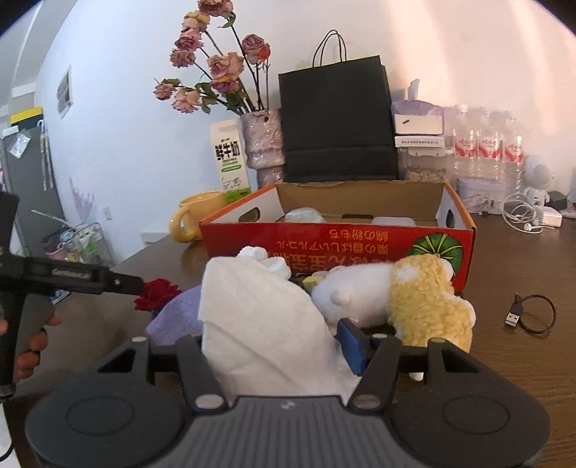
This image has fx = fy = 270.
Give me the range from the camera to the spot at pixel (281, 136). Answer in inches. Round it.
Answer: 24 inches
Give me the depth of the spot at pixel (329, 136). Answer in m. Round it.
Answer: 0.54 meters
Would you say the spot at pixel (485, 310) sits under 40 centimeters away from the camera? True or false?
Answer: True
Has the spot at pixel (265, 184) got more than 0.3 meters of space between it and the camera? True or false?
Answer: True
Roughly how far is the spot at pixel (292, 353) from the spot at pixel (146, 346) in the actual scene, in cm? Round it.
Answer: 6 centimeters
